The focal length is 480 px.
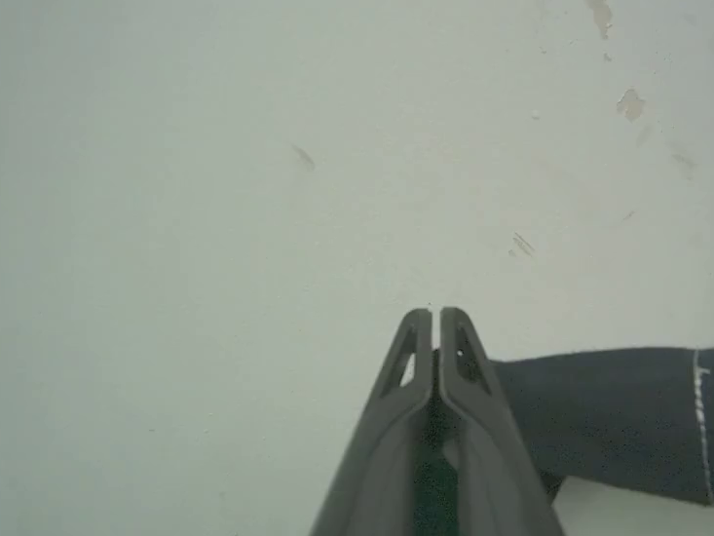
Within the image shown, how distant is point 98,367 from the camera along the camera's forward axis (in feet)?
0.746

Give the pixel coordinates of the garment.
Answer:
(638, 421)

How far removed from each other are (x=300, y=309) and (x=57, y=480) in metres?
0.144

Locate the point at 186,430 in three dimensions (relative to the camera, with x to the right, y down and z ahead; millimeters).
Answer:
(-72, 70, 227)

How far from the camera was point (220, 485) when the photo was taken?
23.0 centimetres

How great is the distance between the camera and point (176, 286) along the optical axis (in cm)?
21.9

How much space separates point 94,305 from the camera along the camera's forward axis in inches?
8.79

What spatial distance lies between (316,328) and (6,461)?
0.164 meters

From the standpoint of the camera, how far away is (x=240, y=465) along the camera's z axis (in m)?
0.228

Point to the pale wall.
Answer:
(122, 157)

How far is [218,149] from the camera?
22.7 centimetres

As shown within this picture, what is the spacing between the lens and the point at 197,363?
22.1cm

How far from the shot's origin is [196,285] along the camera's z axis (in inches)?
8.58

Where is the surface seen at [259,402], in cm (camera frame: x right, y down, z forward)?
(-4.1, 5.9, 22.3)
